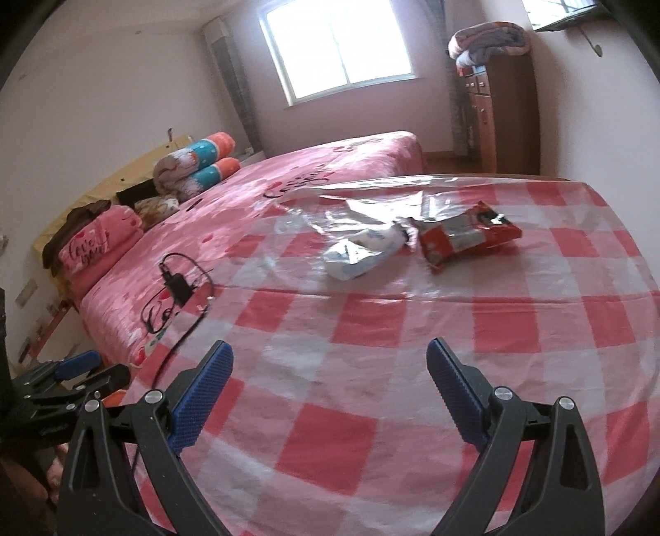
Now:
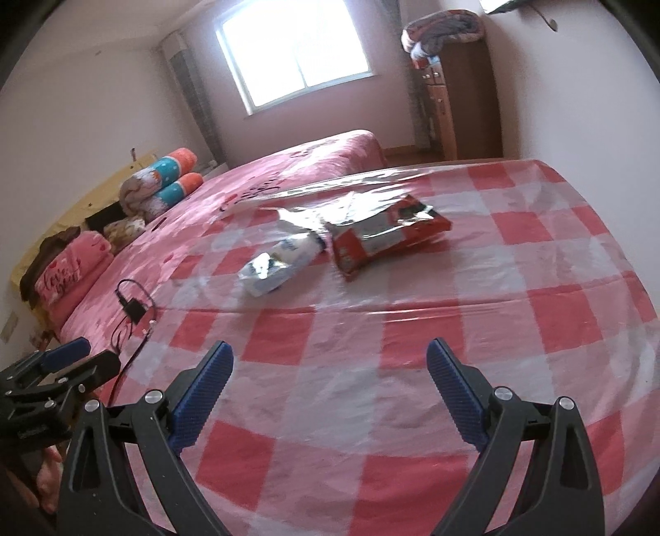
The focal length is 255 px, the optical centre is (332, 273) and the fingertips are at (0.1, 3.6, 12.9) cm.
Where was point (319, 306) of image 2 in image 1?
[411, 294]
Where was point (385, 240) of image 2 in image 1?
[469, 239]
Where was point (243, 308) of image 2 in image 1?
[326, 291]
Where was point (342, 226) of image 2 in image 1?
[429, 223]
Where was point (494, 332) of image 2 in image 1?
[559, 327]
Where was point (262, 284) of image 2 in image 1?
[351, 269]
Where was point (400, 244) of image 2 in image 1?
[481, 245]
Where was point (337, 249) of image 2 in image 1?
[425, 243]
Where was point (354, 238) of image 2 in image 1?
[443, 234]
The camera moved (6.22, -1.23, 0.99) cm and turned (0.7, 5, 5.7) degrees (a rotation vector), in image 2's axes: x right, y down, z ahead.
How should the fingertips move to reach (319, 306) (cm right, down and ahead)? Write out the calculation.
Match in image 1: (411, 294)
Lens distortion: small
With the camera's turn undone = (411, 294) rotated by (-0.7, -5, -5.7) degrees = (389, 290)
Shift in x = 389 - 319 = 70 px
Pixels from centre = 389 - 332 = 57 px
Depth = (focal length * move right - pixels from centre * move ahead) / shift = (255 * 6.22 - 57 * 0.99) / 70 = (1586.1 - 56.43) / 70 = 1529.67 / 70 = 21.9 cm
Right of the camera = (x - centre x) * depth / focal length = (319 - 332) * 21.9 / 255 = -1.1 cm
Down from the camera = (y - centre y) * depth / focal length = (306 - 273) * 21.9 / 255 = 2.8 cm
Offset = (right, down, depth) - fingertips = (-1.1, 2.8, 21.9) - (0.1, 3.6, 12.9) = (-1.2, -0.8, 9.0) cm
If I closed now, would that point be between the fingertips? no
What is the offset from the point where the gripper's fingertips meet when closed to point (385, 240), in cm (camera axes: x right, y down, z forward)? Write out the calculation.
Match in image 1: (469, 239)
Lens distortion: too large to triangulate
Depth ~ 21.9 cm
Right of the camera = (x - centre x) * depth / focal length = (385 - 332) * 21.9 / 255 = 4.6 cm
Down from the camera = (y - centre y) * depth / focal length = (240 - 273) * 21.9 / 255 = -2.8 cm
Offset = (right, down, depth) - fingertips = (4.6, -2.8, 21.9) - (0.1, 3.6, 12.9) = (4.5, -6.4, 9.0) cm
If I closed now, would that point be between the fingertips? no
